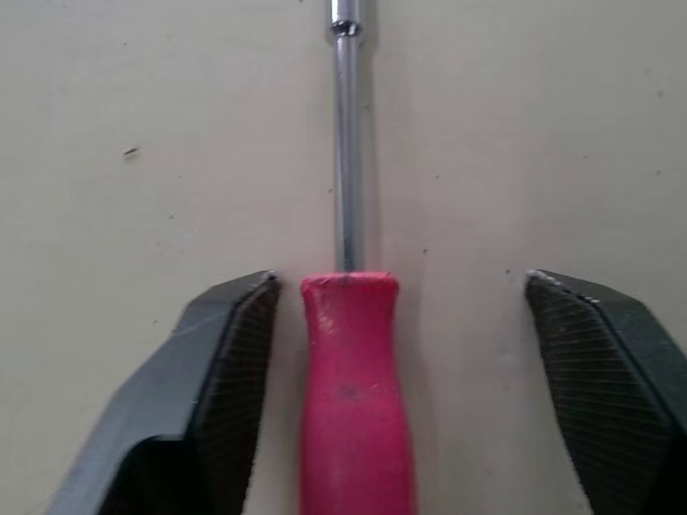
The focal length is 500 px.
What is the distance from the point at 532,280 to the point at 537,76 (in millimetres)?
47

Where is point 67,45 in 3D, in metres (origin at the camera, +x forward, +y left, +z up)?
(0.116, 0.064, 0.049)

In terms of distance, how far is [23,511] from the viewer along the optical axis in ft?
0.32

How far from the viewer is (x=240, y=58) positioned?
11.2cm

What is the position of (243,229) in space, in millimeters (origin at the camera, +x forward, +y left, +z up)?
(106, 21, 6)

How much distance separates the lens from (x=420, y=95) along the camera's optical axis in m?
0.11

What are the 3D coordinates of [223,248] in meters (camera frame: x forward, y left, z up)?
(0.106, 0.025, 0.002)

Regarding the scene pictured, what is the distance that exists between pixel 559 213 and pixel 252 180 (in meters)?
0.07

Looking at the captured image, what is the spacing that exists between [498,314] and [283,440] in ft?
0.16

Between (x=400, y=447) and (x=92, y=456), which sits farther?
(x=400, y=447)

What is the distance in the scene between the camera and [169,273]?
0.11 m

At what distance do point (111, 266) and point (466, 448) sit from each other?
3.23 inches

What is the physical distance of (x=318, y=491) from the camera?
0.09m

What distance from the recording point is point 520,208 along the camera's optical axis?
4.08 inches

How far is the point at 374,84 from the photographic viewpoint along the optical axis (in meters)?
0.11

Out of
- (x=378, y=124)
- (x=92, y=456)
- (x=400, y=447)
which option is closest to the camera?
(x=92, y=456)

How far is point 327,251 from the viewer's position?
0.343ft

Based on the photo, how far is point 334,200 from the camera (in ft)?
0.35

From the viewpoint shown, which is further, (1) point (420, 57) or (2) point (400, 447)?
(1) point (420, 57)

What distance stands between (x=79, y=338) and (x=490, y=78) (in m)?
0.10

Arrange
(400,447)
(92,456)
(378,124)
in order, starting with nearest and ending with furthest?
1. (92,456)
2. (400,447)
3. (378,124)

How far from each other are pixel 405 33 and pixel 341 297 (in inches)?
2.45

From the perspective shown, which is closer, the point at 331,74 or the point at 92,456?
the point at 92,456
